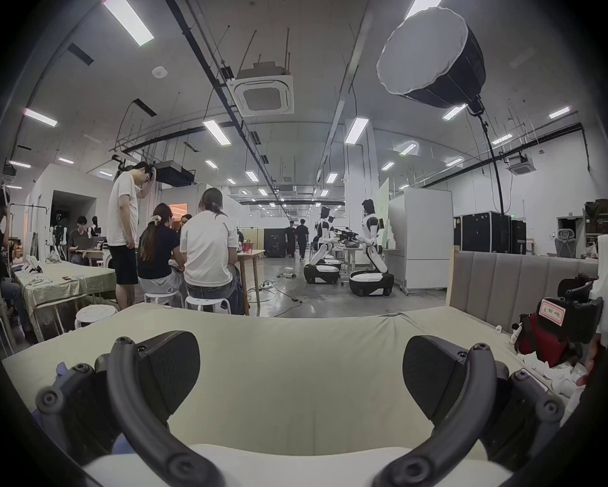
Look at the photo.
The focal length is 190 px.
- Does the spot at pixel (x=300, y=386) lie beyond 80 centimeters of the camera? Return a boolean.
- false
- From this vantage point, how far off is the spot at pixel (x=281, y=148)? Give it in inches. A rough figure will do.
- 270 inches
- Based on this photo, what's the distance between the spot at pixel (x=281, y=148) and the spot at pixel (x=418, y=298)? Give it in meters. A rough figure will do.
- 6.96 meters
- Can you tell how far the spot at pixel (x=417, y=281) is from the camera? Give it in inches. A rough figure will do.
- 107 inches
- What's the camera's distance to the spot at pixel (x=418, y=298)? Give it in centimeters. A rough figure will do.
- 245 centimeters
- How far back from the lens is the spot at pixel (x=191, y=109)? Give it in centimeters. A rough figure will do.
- 383 centimeters
